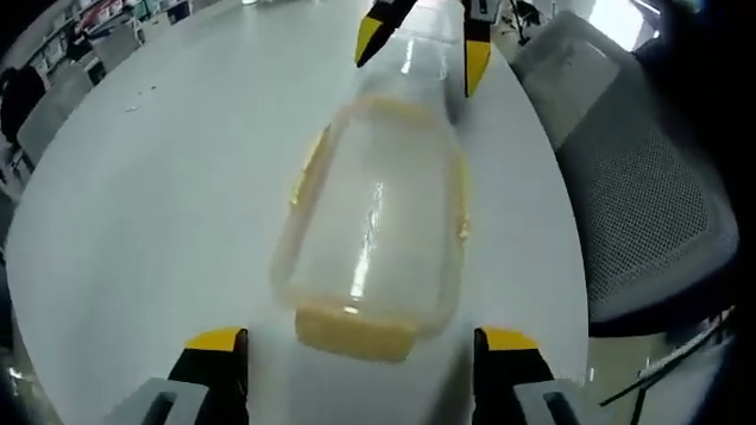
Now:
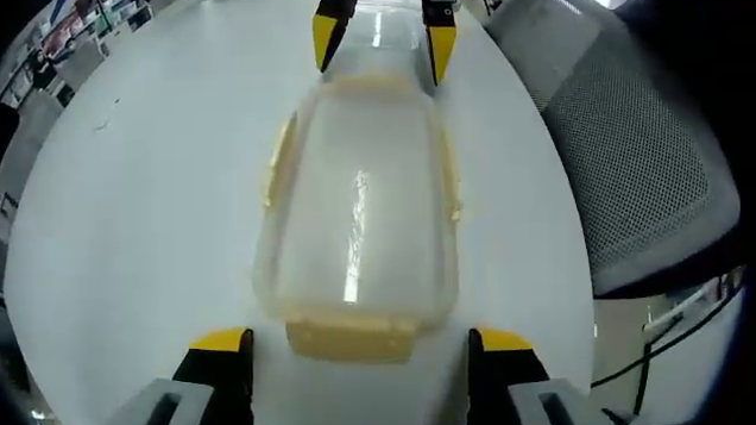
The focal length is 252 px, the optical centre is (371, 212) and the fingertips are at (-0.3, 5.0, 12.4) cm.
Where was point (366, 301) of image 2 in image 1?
[372, 299]
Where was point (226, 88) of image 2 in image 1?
[263, 92]
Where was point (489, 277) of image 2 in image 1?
[490, 291]
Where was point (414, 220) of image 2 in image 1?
[425, 233]
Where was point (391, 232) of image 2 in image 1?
[403, 241]
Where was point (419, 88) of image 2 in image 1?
[442, 115]
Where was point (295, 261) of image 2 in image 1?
[313, 256]
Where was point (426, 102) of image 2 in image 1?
[448, 130]
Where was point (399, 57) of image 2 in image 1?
[428, 85]
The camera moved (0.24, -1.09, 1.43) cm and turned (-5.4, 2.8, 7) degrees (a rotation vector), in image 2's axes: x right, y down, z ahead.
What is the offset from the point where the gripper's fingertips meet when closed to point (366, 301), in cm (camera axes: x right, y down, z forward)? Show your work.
In image 1: (372, 299)
Lens distortion: small
Corrected for the turn = (372, 299) rotated by (5.4, -2.8, -7) degrees = (369, 273)
Disparity in y = 273 − 301 = -28 px
Pixels from centre = 273 − 212 = 61 px
Depth = (focal length × move down − pixels from centre × move ahead) / disparity = (252 × (-1.09) − 61 × 1.43) / (-28) = (-274.68 − 87.23) / (-28) = -361.91 / (-28) = 12.9 cm
Right of the camera ≈ -0.3 cm
Down from the camera ≈ 4.7 cm
From the fingertips = (right, down, depth) − fingertips = (-0.3, 4.7, 12.9) − (-0.3, 5.0, 12.4) = (0.0, -0.3, 0.5) cm
Between the fingers? yes
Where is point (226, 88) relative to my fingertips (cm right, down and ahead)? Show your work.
In image 1: (263, 92)
Lens distortion: too large to triangulate
Depth ≈ 20.7 cm
Right of the camera ≈ -15.1 cm
Down from the camera ≈ -12.9 cm
From the fingertips = (right, down, depth) − fingertips = (-15.1, -12.9, 20.7) − (-0.3, 5.0, 12.4) = (-14.8, -17.9, 8.3) cm
Between the fingers? no
